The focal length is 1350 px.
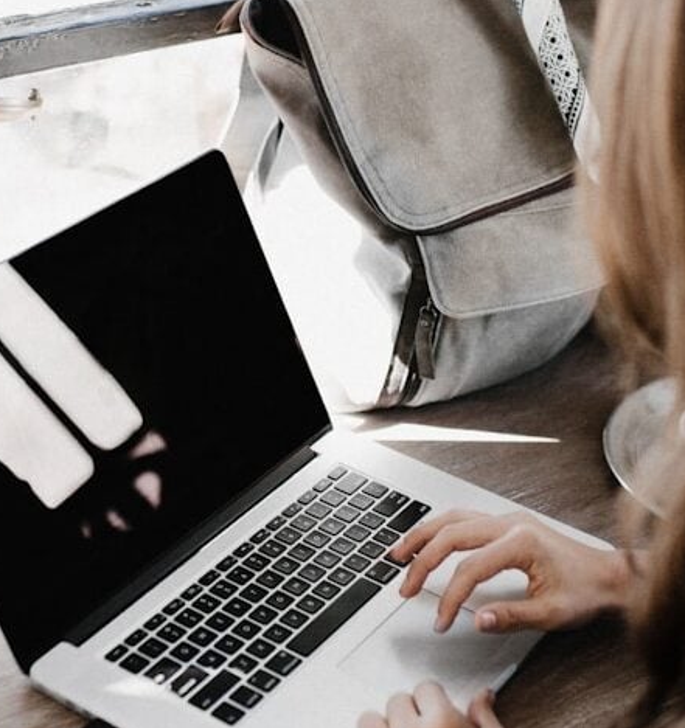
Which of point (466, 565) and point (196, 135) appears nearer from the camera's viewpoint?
point (466, 565)

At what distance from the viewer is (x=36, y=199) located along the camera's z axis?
125 cm

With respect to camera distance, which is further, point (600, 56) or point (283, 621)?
point (283, 621)

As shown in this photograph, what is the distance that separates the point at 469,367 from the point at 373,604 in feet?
0.95

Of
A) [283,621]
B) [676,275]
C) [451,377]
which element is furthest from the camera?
[451,377]

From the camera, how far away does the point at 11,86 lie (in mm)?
1164

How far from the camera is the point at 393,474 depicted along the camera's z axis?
101 cm

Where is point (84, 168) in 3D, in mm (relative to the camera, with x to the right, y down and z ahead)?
(-243, -185, 1267)

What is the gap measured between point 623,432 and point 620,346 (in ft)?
0.50

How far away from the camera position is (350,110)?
1023 mm

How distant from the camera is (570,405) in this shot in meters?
1.15

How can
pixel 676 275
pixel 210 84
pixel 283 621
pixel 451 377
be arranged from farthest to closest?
pixel 210 84 > pixel 451 377 > pixel 283 621 > pixel 676 275

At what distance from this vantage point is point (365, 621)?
86cm

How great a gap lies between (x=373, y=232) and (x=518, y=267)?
121 mm

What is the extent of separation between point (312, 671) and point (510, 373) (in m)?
0.42

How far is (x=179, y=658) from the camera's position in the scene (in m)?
0.82

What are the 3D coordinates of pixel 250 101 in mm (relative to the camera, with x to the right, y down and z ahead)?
(-90, -256, 1318)

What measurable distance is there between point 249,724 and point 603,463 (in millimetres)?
411

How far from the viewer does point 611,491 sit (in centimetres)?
103

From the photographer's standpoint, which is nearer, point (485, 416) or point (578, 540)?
point (578, 540)

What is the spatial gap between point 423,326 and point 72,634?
39 cm

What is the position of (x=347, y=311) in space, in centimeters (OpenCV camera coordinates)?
(0, -4, 111)

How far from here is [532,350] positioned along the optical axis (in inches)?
45.3
